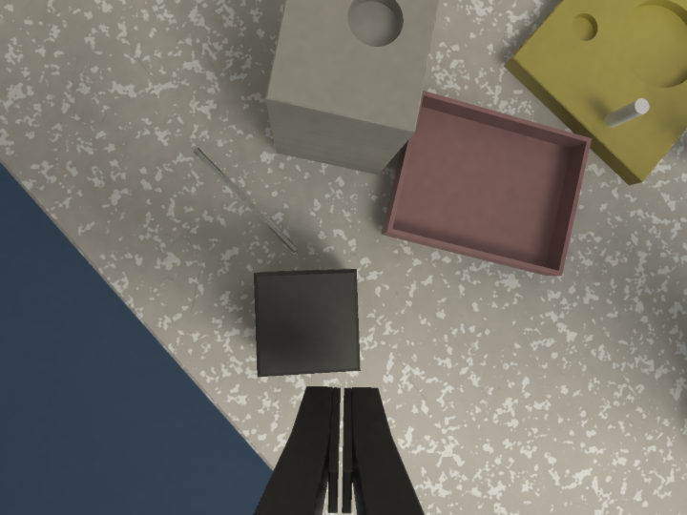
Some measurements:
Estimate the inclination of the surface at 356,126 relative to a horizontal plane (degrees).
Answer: 90°
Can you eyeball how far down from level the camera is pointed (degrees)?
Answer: 84°
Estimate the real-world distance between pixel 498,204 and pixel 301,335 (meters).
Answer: 0.12 metres
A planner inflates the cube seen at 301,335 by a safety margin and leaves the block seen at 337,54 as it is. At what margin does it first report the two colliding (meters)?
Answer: 0.05 metres
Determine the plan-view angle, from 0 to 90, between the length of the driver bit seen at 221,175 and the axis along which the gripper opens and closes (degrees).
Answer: 44°
